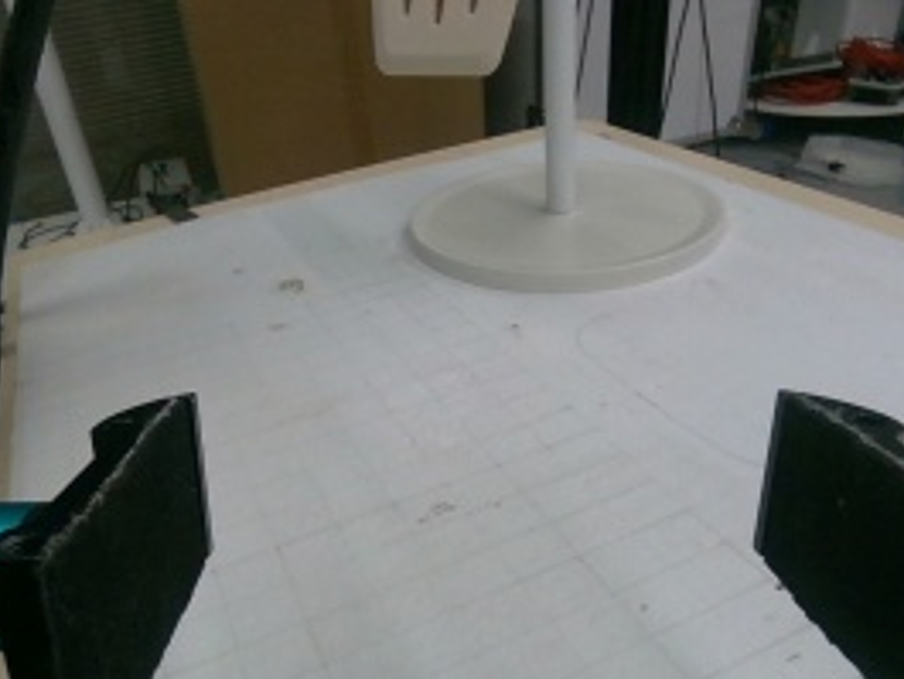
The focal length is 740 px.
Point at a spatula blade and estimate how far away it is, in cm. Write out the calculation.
Position in the image: (445, 35)
Edge pixels: (373, 39), (506, 39)
Apparent size = 506 - 373 = 133 px
Physical size ≈ 6.7 cm
Depth = focal length · physical size / apparent size = 740 · 6.7 / 133 = 37.3 cm
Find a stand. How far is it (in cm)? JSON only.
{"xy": [571, 220], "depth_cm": 48.3}
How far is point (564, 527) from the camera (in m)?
0.27
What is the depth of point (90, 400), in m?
0.38
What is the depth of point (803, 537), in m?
0.09
